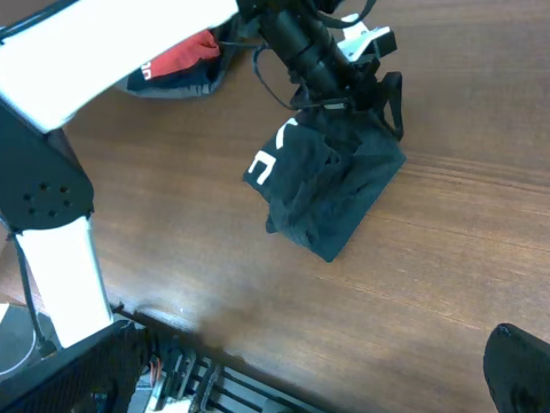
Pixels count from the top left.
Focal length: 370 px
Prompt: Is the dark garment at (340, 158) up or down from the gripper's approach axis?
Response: The gripper should go down.

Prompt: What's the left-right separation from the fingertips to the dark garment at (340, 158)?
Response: Best guess: 1.4 inches right.

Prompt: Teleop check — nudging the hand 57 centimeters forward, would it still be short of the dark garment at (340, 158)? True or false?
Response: False.

